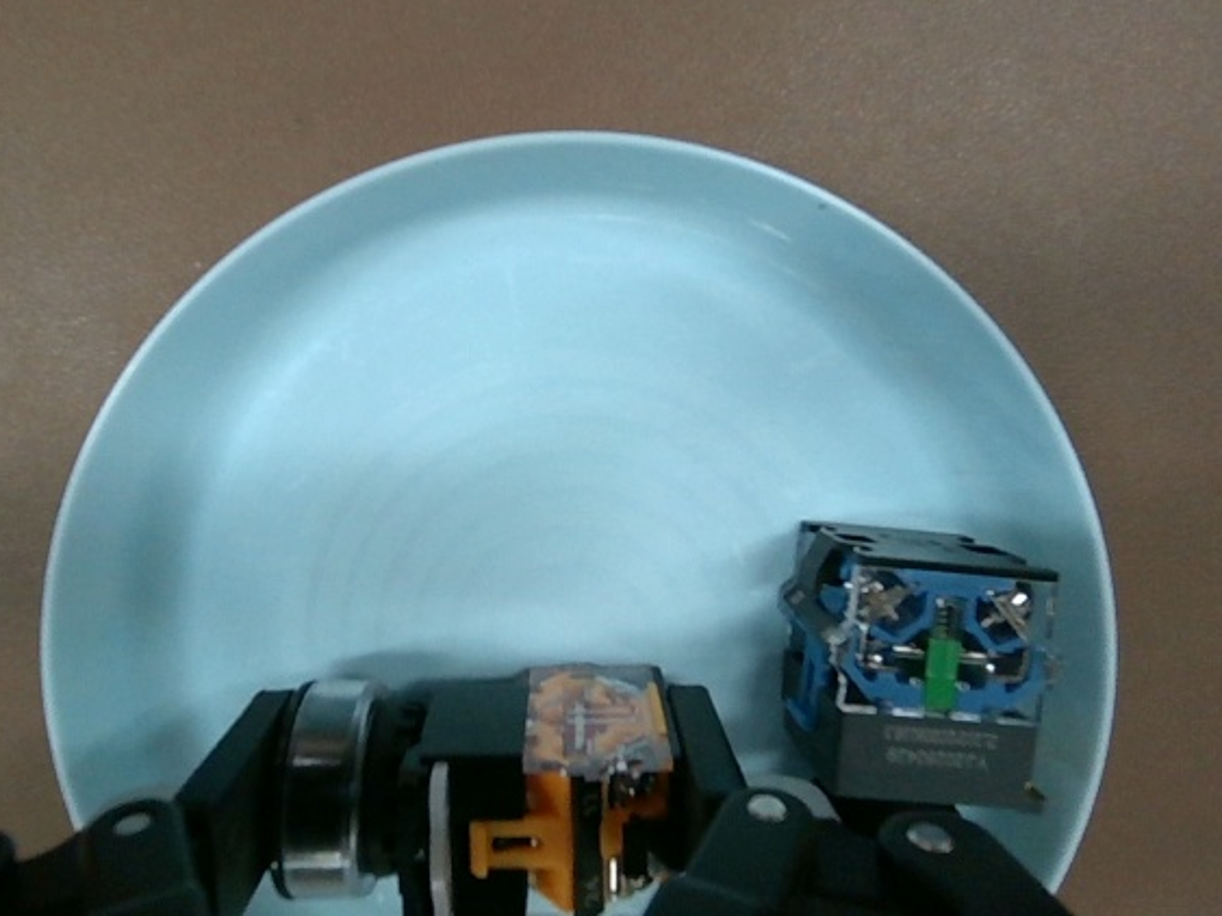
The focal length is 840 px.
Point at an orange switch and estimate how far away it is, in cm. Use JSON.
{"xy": [580, 771], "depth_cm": 12.5}
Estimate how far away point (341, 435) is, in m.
0.158
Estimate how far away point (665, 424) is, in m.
0.157
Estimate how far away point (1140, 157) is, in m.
0.153
